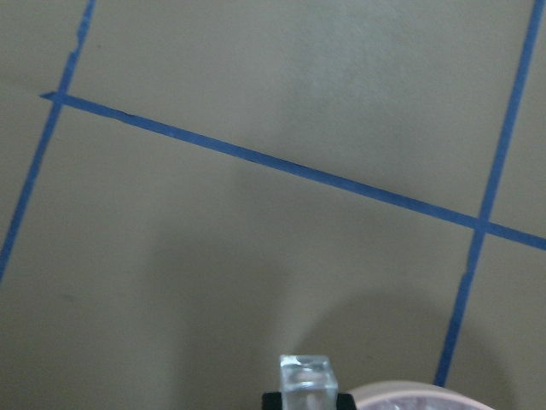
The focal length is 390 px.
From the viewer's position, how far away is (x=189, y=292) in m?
0.35

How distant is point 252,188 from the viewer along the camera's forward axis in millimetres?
357

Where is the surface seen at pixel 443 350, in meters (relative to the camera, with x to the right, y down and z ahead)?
(0.146, 0.127, 0.341)

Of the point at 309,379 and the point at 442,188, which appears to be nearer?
the point at 309,379

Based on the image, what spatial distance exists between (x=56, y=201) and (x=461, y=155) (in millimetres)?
370

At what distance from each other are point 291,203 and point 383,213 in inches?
3.24

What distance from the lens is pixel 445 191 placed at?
0.35 meters

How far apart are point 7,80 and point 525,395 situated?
54.7 centimetres

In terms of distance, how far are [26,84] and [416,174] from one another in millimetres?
372

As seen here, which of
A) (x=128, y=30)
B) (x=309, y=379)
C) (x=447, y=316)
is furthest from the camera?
(x=128, y=30)

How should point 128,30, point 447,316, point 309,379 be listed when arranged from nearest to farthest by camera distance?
point 309,379, point 447,316, point 128,30

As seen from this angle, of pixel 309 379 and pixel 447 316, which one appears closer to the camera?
pixel 309 379

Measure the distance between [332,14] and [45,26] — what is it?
27.2 cm

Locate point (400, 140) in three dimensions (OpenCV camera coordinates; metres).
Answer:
(0.114, -0.057, 0.355)

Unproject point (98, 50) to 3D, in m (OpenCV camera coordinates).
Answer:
(-0.166, -0.144, 0.371)

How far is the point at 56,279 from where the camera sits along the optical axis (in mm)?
358

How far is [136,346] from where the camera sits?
350 mm

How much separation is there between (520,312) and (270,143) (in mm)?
265

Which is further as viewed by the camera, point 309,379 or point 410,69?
point 410,69

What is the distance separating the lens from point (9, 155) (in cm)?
36.7

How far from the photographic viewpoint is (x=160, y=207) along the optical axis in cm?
35.9

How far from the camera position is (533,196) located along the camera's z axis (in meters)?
0.35

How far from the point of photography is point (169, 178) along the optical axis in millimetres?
360
